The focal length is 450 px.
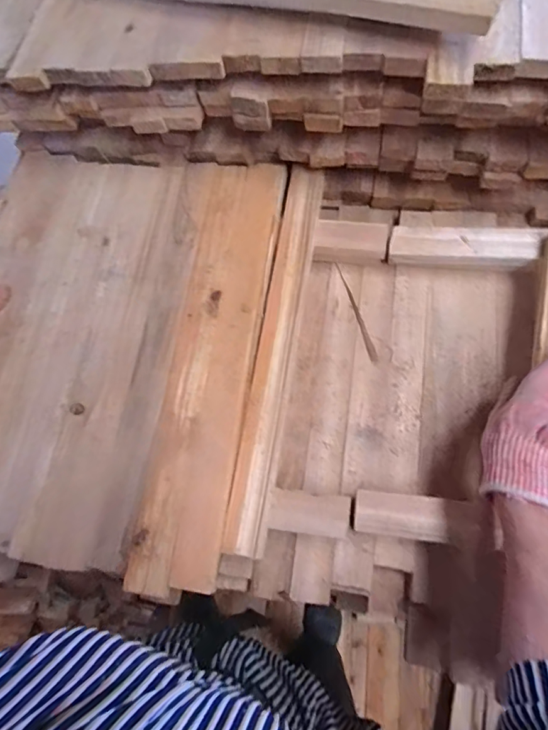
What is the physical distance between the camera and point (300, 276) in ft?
1.793

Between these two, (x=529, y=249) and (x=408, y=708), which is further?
(x=408, y=708)

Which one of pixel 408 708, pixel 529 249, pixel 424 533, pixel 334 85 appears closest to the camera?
pixel 424 533

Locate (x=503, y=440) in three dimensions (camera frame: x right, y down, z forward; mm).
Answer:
(202, 67, 397)

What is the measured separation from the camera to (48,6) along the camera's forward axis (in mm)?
551

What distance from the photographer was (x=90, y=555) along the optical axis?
43.5 cm

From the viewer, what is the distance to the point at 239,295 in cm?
52.2

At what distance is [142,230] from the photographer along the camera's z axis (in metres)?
0.569

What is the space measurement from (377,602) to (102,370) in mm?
1045

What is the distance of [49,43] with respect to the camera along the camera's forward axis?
1.738ft

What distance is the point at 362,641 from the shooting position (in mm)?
1208

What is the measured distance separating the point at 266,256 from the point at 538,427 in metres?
0.339

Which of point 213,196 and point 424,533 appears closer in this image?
point 424,533

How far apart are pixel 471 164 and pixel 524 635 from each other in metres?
0.502

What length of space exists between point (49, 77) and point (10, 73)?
0.172 ft

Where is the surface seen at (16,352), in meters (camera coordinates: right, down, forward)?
(-0.301, -0.014, 0.527)

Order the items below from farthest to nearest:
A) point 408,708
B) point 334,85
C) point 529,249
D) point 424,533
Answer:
point 408,708 > point 529,249 > point 334,85 > point 424,533

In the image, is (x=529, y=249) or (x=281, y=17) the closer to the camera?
(x=281, y=17)

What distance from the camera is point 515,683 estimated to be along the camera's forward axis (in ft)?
1.016

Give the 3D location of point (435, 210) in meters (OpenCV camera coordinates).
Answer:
(0.221, -0.212, 0.618)

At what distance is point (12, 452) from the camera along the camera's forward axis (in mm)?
488

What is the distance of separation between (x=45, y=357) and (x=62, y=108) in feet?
1.015

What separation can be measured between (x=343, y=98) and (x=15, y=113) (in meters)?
0.418
